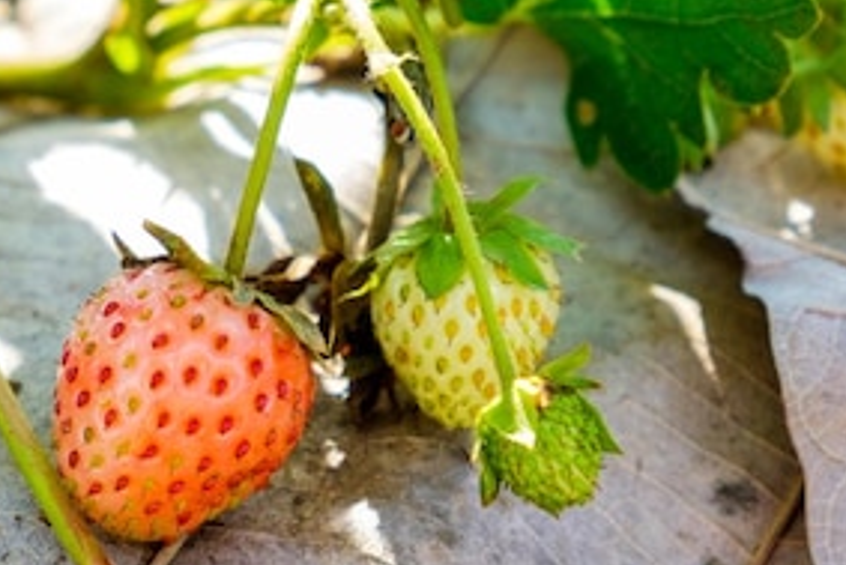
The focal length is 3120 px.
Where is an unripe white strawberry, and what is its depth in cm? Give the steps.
Pixel: (452, 309)
Edge pixels: (414, 396), (530, 183)
Apparent size = sqrt((530 - 414)^2 + (396 - 183)^2) = 243 px
Actual size ≈ 2.7 cm
Distance from the camera = focal length * actual size / apparent size = 3120 * 2.7 / 243 = 34.7 cm
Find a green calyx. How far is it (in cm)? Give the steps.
Pixel: (491, 237)
Edge pixels: (378, 252), (578, 243)
Apparent size = sqrt((578 - 378)^2 + (252 - 243)^2) = 200 px
Actual size ≈ 2.3 cm
Distance from the camera = focal length * actual size / apparent size = 3120 * 2.3 / 200 = 35.9 cm
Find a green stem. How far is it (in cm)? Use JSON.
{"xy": [437, 168], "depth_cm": 34.4}
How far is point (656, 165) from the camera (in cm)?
38.8
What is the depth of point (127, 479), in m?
0.34
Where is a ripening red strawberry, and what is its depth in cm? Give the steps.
Pixel: (174, 402)
Edge pixels: (109, 533), (228, 291)
Apparent size = sqrt((228 - 109)^2 + (533 - 291)^2) = 270 px
Actual size ≈ 3.0 cm
Distance from the camera = focal length * actual size / apparent size = 3120 * 3.0 / 270 = 34.7 cm
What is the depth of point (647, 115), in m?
0.39
